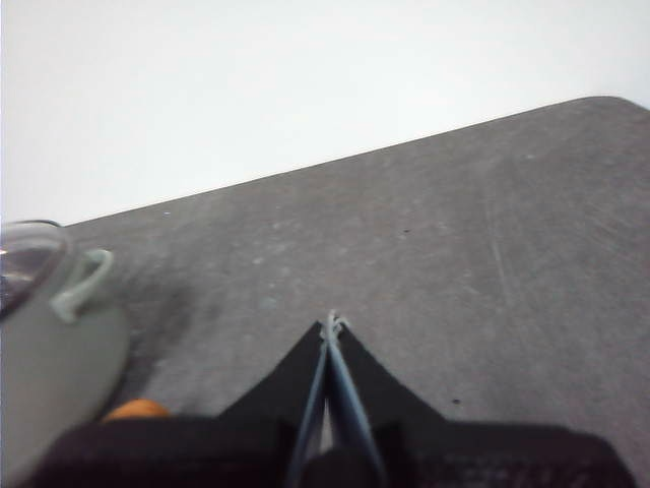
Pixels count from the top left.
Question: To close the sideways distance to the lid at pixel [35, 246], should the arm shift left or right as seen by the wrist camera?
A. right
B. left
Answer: B. left

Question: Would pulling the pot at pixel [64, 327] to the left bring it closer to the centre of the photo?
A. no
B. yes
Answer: A. no

